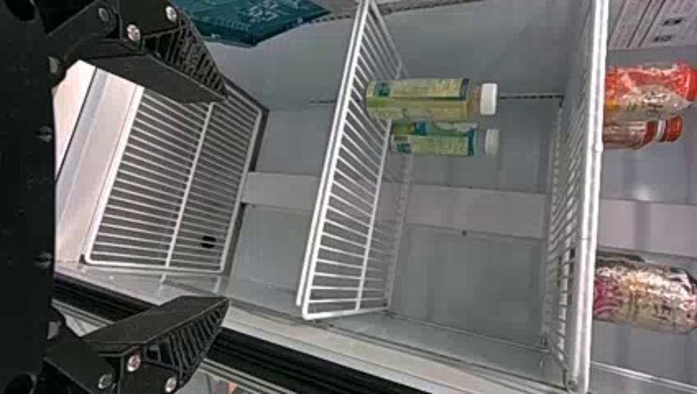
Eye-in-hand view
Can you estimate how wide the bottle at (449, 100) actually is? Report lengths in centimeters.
5.4 centimeters
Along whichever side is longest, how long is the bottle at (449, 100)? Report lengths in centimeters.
17.6 centimeters
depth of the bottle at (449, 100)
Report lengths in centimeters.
46.6 centimeters
